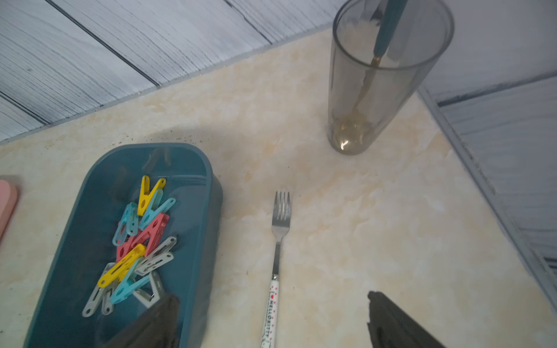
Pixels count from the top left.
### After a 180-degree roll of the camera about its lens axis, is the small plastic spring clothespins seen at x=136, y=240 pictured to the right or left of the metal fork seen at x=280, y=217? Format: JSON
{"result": "right"}

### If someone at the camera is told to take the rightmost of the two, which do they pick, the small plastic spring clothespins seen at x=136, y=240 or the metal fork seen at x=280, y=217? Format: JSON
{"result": "the metal fork"}

